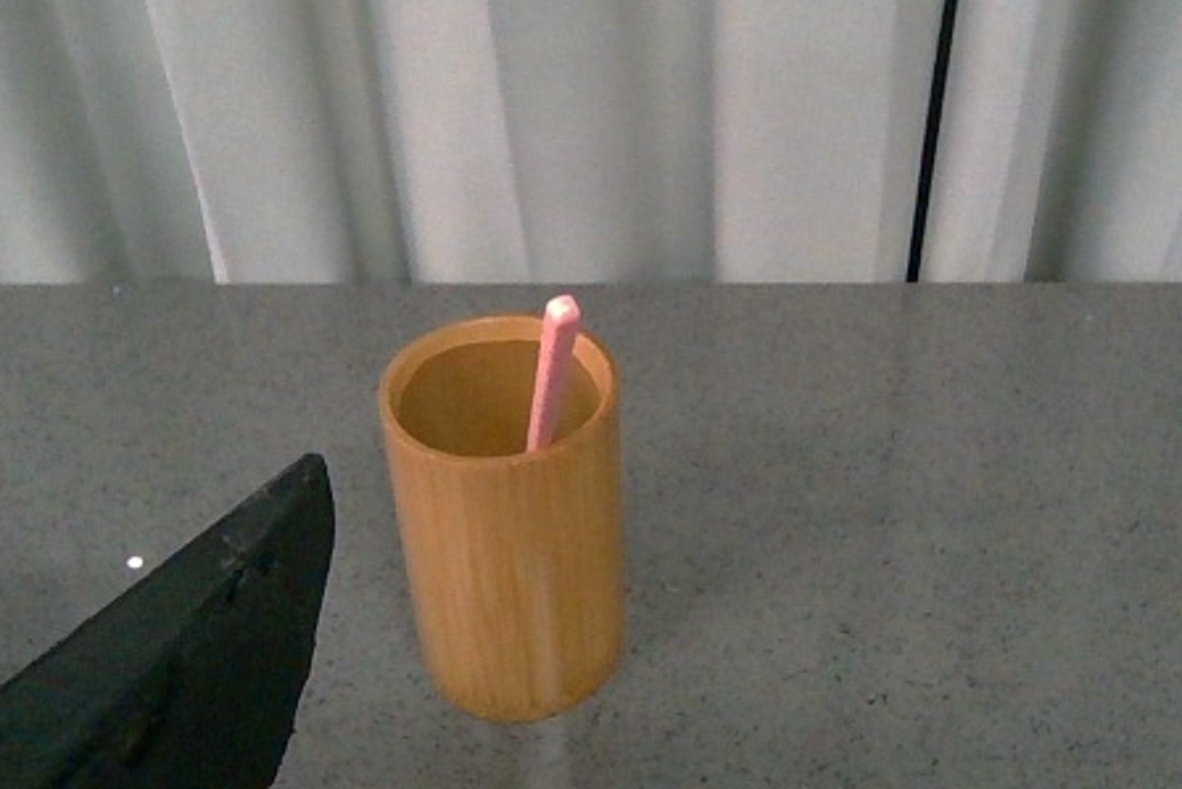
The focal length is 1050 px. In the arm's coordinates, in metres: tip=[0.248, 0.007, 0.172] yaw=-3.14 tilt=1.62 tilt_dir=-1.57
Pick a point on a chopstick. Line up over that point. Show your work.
Chopstick: at (550, 368)
Going straight down, the gripper lands: below the picture
Gap right in the picture: about -0.040 m
Gap up in the picture: about 0.163 m
Picture right, in the arm's axes = (cos(yaw), sin(yaw)) = (cos(-3.14), sin(-3.14)) = (-1.000, -0.002)
Picture up, in the arm's axes = (-sin(yaw), cos(yaw)) = (0.002, -1.000)
Move = gap right * picture right + gap up * picture up = -0.040 * (-1.000, -0.002) + 0.163 * (0.002, -1.000) = (0.040, -0.163) m
Goal = tip + move = (0.248, 0.007) + (0.040, -0.163) = (0.288, -0.156) m
Length of the move = sqrt(0.040^2 + (-0.163)^2) = 0.168 m
Lined up before the move (within 0.02 m)? 0.168 >= 0.02, so no
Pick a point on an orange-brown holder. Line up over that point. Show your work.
Orange-brown holder: at (507, 529)
Going straight down, the gripper lands: below the picture
Gap right in the picture: about -0.061 m
Gap up in the picture: about 0.184 m
Picture right, in the arm's axes = (cos(yaw), sin(yaw)) = (cos(-3.14), sin(-3.14)) = (-1.000, -0.002)
Picture up, in the arm's axes = (-sin(yaw), cos(yaw)) = (0.002, -1.000)
Move = gap right * picture right + gap up * picture up = -0.061 * (-1.000, -0.002) + 0.184 * (0.002, -1.000) = (0.061, -0.184) m
Goal = tip + move = (0.248, 0.007) + (0.061, -0.184) = (0.309, -0.177) m
Length of the move = sqrt(0.061^2 + (-0.184)^2) = 0.194 m
Lined up before the move (within 0.02 m)? 0.194 >= 0.02, so no
